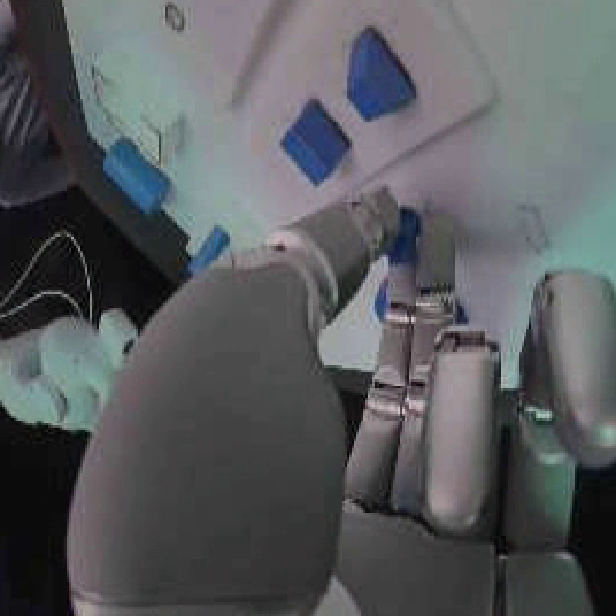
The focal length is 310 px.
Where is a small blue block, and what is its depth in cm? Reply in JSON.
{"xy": [380, 86], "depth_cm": 7.9}
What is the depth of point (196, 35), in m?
0.108
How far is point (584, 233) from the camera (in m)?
0.091
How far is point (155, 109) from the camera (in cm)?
16.8
